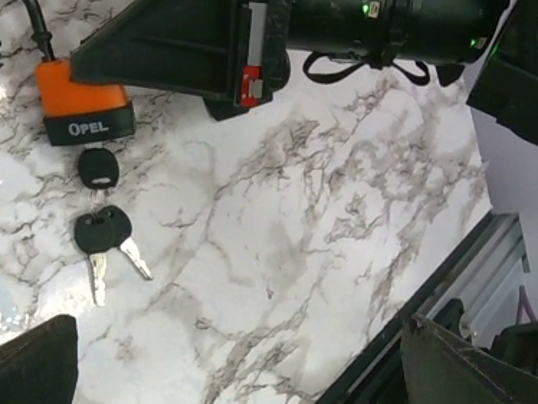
> What sign is the padlock at (x=82, y=114)'s horizontal offset from centre if leftward counts as positive, negative or positive?
positive
> To drag the padlock at (x=82, y=114) toward the centre of the photo, which way should it be pulled, right or left?
right
